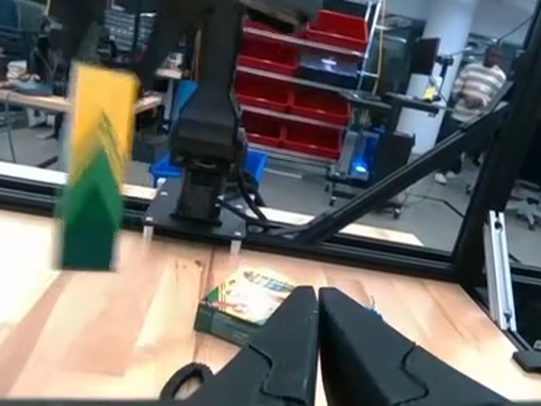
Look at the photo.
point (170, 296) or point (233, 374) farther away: Point (170, 296)
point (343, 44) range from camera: 362.0 centimeters
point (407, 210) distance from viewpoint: 372.2 centimeters
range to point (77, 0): 23.2 centimeters
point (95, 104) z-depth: 22.4 centimeters
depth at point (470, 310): 54.5 centimeters
